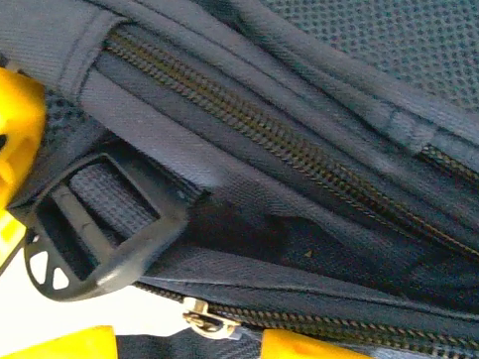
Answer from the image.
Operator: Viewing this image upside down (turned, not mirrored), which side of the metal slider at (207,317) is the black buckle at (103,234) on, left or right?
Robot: right
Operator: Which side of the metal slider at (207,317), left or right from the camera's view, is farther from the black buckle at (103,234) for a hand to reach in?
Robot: right
